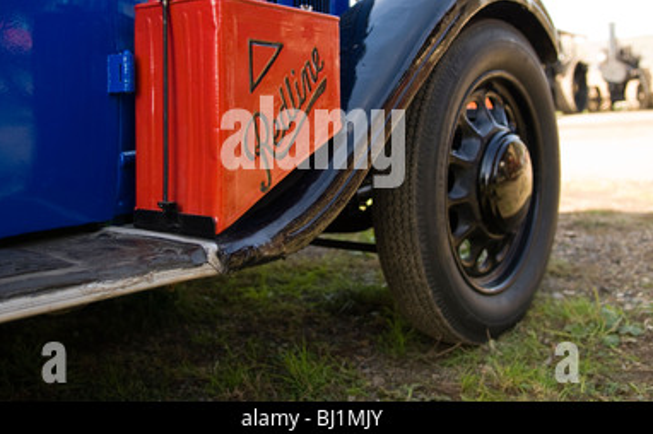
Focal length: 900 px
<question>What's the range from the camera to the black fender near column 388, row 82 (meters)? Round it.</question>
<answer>Estimated at 1.48 meters.</answer>
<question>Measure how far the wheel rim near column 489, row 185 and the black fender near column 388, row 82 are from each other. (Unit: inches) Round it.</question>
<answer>Estimated: 14 inches.</answer>
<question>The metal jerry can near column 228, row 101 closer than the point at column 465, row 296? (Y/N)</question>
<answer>Y.</answer>
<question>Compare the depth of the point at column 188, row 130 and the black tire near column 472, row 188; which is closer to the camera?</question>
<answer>That's the point at column 188, row 130.</answer>
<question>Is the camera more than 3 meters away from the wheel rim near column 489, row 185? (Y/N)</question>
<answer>N.</answer>
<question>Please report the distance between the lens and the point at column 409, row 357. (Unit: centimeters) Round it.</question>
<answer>It's roughly 164 centimeters from the lens.</answer>
